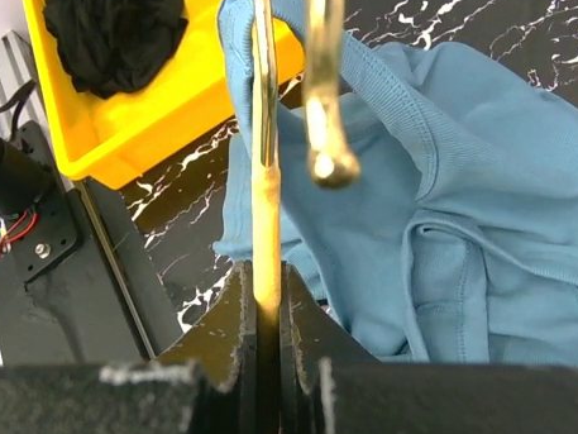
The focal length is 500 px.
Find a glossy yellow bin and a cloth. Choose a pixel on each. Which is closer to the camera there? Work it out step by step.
Glossy yellow bin: at (111, 139), depth ≈ 41.5 cm
Cloth: at (111, 14), depth ≈ 50.8 cm
Compare the depths: 41.5 < 50.8
Closer: glossy yellow bin
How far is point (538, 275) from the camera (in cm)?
26.3
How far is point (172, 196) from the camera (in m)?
0.445
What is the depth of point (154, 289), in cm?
41.1
